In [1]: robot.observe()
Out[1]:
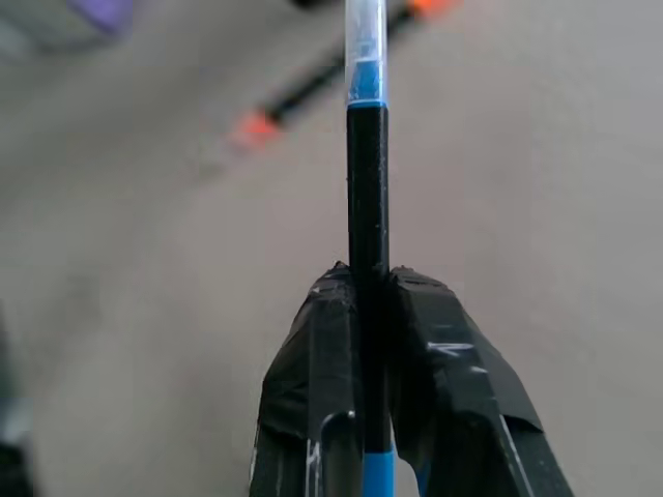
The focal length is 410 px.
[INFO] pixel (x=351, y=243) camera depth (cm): 9.3
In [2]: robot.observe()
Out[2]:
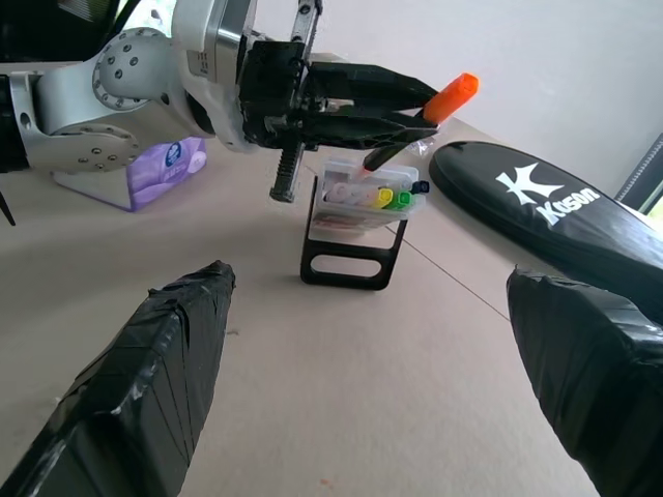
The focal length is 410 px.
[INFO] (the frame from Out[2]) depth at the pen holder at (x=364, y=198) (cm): 25.1
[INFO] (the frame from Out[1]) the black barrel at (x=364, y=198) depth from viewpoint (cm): 9.2
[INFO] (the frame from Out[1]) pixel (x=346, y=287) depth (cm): 8.3
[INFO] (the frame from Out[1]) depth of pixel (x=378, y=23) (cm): 9.8
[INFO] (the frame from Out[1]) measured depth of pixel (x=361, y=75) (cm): 9.4
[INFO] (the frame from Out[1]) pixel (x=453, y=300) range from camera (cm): 7.5
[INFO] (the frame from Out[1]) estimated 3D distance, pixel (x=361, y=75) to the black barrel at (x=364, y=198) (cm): 2.9
